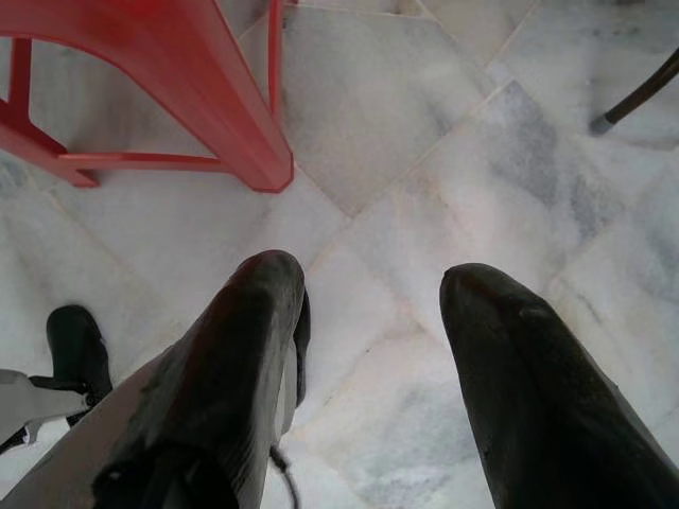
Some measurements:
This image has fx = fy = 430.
Point (192,303) is how far from the camera? -> 25.3 inches
Report the depth value at point (10,209). -> 25.0 inches
How far from the camera would you say point (350,421) is? -> 25.4 inches
Distance of point (408,185) from the lens? -> 25.5 inches
Say the depth of point (111,125). -> 24.9 inches
How far is point (408,185) away from point (641,400)? -> 19.9 inches
Point (10,209) to point (305,439), how far? -> 22.4 inches
